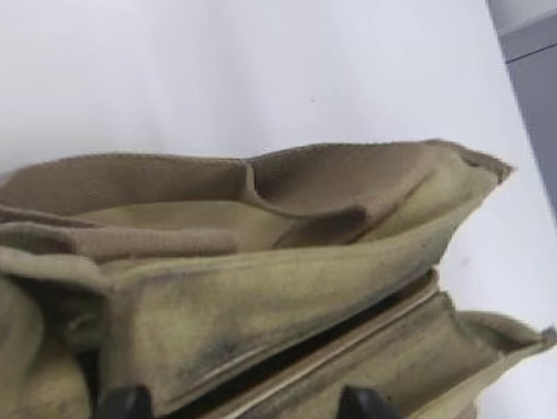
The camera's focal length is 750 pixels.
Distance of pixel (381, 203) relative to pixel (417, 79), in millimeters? 404 mm
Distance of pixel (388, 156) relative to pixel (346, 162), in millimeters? 17 mm
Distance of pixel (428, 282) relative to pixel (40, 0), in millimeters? 250 mm
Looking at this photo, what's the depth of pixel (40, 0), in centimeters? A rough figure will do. 38 cm
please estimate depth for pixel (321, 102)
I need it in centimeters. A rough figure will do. 53 cm
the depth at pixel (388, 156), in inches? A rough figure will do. 11 in
